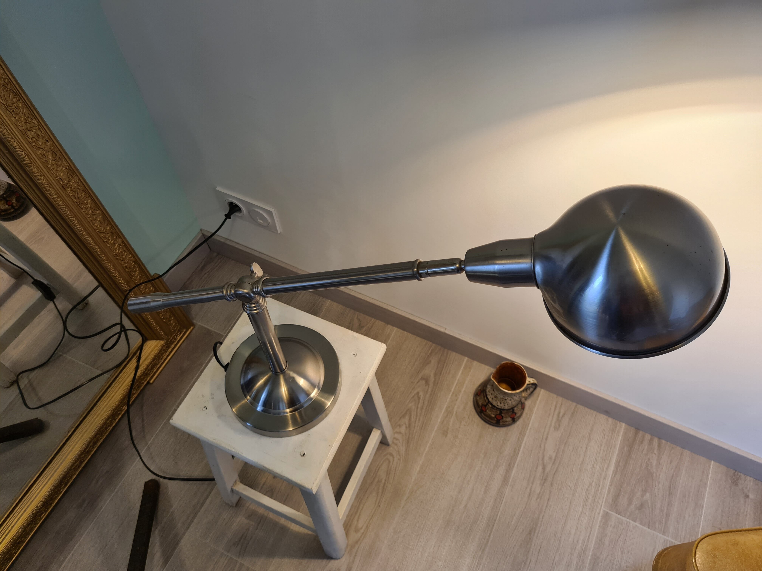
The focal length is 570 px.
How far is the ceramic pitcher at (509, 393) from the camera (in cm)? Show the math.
Endpoints: (525, 370), (481, 418)
Real size ~ 14.9 cm
Size in pixels = sqrt((525 - 481)**2 + (418 - 370)**2) = 65 px
Depth = focal length * real size / size in pixels = 570 * 14.9 / 65 = 130.7 cm
